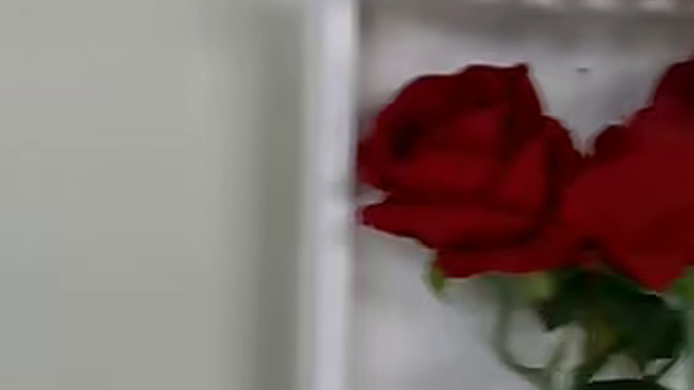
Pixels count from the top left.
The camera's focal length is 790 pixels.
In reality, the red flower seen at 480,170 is 3.0 inches wide.
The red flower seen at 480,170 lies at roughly 10.3 inches from the camera.
